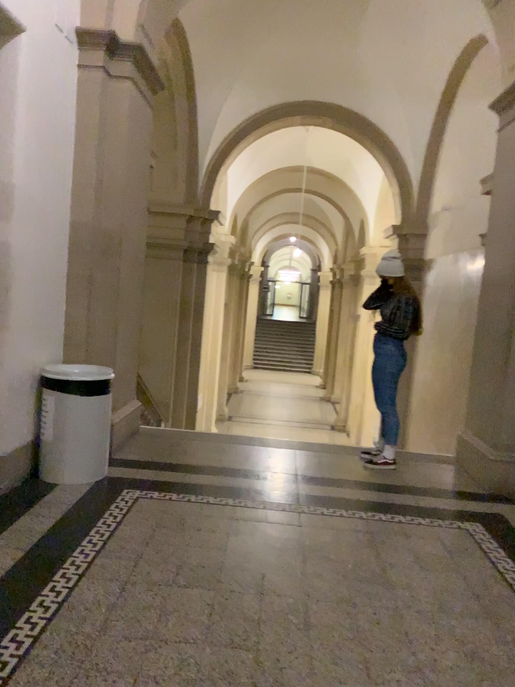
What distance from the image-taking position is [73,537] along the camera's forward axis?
2.96 m

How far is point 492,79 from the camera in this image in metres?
4.71

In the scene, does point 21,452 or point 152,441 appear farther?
point 152,441

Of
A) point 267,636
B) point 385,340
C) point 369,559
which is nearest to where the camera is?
point 267,636

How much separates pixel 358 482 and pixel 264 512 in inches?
38.9

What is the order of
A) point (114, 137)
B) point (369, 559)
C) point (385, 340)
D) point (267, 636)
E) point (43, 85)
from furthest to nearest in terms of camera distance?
1. point (385, 340)
2. point (114, 137)
3. point (43, 85)
4. point (369, 559)
5. point (267, 636)

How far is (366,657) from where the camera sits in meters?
2.17

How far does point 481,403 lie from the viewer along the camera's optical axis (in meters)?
4.49

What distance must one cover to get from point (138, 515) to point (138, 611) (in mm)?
967

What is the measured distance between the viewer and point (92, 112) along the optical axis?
4.11 metres

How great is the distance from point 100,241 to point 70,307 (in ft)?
1.75

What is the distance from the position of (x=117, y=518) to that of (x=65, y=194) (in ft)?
7.36

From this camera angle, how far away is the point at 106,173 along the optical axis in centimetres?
425

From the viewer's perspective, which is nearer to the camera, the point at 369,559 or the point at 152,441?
the point at 369,559

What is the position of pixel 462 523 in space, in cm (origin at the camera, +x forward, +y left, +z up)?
(356, -125, -110)

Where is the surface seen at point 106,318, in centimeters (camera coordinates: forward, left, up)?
(438, 114, 19)

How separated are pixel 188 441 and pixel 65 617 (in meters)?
2.61

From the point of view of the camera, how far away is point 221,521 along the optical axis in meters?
3.31

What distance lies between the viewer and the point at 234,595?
2526mm

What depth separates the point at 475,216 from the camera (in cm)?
484

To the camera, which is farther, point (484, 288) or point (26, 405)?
point (484, 288)

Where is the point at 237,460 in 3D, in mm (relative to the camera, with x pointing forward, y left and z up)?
(4494, 154, -906)

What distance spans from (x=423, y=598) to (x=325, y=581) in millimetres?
445
